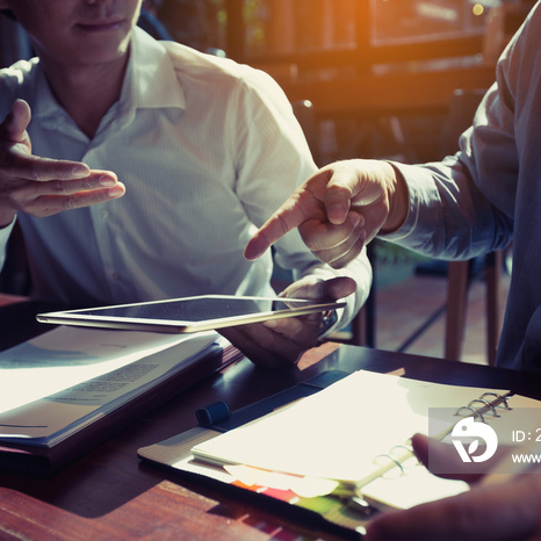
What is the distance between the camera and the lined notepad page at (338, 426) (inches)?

That's 22.8 inches.

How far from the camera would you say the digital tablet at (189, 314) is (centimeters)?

Estimated at 64.8 centimeters.

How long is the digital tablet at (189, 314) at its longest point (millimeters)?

Roughly 214 millimeters at its longest.

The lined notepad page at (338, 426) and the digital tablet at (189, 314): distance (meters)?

I'd say 0.136 meters.

